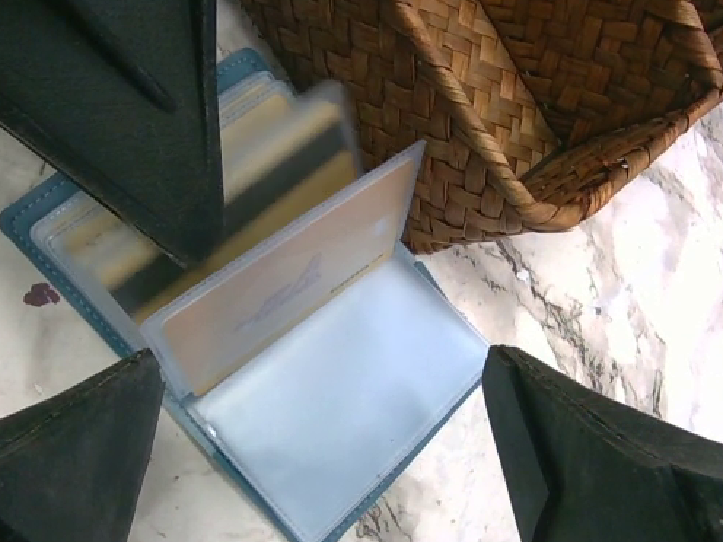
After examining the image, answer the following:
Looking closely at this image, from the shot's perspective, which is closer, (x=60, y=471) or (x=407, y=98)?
(x=60, y=471)

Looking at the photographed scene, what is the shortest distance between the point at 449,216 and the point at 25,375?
0.469 feet

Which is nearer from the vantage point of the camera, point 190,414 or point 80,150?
point 80,150

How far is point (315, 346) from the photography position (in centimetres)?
21.1

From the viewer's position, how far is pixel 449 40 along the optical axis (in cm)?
24.1

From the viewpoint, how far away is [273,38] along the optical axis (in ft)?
0.674

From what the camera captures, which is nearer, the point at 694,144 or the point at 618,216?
the point at 618,216

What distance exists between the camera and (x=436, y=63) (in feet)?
0.501

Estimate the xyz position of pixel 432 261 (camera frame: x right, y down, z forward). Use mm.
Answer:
(29, -4, 233)

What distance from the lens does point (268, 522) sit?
0.200 meters

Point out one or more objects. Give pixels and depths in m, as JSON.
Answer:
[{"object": "woven tray", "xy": [535, 66], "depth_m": 0.249}, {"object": "table", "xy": [696, 315], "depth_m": 0.292}, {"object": "card holder", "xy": [346, 414], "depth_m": 0.214}, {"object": "credit cards", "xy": [273, 299], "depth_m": 0.175}]

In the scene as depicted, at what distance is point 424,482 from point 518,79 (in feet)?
0.580

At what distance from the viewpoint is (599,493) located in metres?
0.088

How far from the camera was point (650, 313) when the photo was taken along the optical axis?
0.279 meters

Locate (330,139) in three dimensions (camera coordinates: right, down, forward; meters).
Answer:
(-0.011, -0.045, 0.199)

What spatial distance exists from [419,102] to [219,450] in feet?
0.429

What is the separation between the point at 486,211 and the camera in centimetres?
17.2
